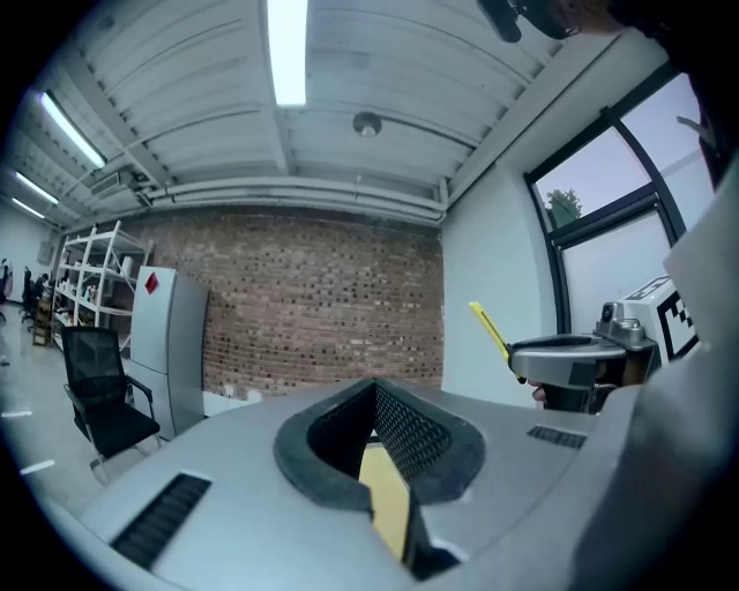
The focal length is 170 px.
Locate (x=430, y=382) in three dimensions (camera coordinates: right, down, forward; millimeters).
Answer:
(640, 998, 1748)

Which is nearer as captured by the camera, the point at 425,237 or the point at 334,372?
the point at 334,372

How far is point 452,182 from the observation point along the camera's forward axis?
1630mm

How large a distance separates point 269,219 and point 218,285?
35.33 inches

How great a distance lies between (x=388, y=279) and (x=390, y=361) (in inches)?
33.96

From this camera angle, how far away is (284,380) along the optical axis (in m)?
1.472

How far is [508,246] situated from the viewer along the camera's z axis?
3.615 ft

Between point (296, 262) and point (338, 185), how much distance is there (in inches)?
34.19

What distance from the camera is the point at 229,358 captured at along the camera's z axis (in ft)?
4.539

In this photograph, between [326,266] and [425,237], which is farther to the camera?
[425,237]

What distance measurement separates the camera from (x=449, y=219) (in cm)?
191.8

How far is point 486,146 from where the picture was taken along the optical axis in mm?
1073

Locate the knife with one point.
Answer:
(489, 328)

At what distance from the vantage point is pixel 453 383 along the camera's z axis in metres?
1.589

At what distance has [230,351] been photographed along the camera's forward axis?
55.07 inches

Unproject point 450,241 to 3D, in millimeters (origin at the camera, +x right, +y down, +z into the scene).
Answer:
(914, -593, 1881)

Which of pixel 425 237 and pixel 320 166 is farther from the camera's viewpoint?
pixel 425 237

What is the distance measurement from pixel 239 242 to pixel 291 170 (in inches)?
37.48
